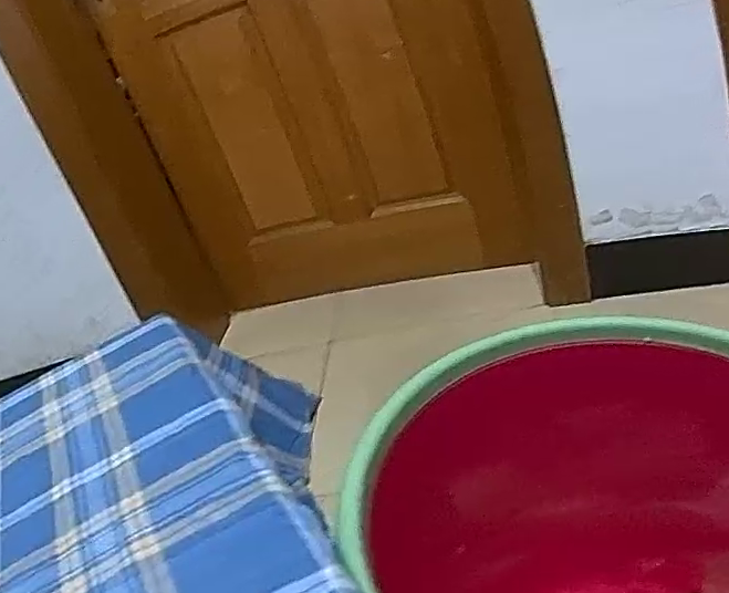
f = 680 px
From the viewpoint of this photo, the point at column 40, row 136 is 1.30 m away.
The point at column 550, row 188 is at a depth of 1.29 m.
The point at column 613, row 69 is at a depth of 1.17 m.
